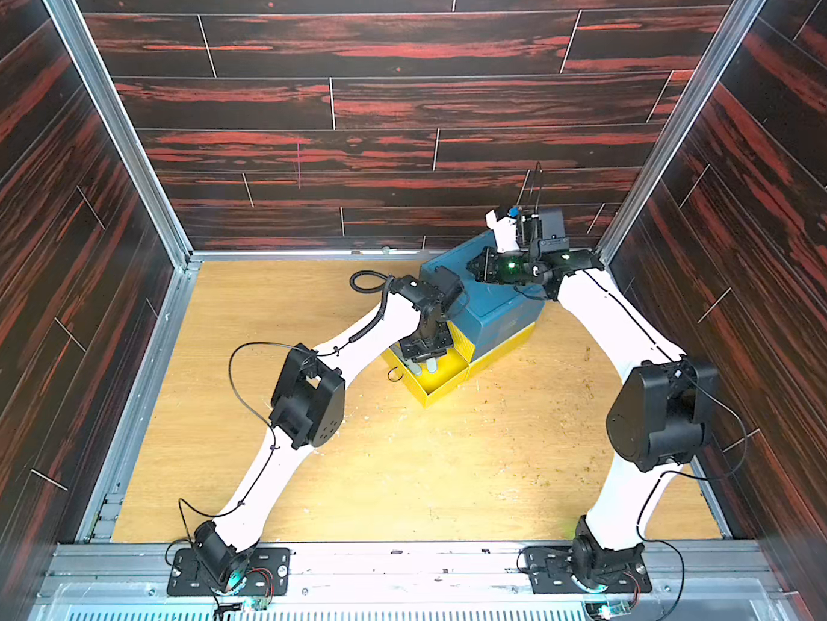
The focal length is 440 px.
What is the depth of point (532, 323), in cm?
99.3
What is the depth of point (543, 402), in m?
0.958
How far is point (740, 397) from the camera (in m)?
0.806
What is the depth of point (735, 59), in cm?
82.0
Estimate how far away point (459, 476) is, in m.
0.859
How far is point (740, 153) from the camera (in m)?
0.801
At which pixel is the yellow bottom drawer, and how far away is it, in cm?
(452, 368), 99.4 cm
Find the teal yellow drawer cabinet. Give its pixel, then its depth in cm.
(492, 315), 82.5 cm
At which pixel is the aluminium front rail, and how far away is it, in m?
(328, 581), 0.746 m
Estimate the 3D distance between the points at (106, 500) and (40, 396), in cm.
25.5
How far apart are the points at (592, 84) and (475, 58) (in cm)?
25.3
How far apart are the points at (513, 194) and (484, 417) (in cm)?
55.2
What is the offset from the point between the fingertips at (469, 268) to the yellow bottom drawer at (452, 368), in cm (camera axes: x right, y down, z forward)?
-1.9, 22.1, 8.3
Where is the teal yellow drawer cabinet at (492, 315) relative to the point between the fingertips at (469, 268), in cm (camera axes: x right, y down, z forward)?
2.5, 9.4, -8.7
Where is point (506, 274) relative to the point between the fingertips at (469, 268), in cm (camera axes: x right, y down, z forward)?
4.0, 1.9, -12.2
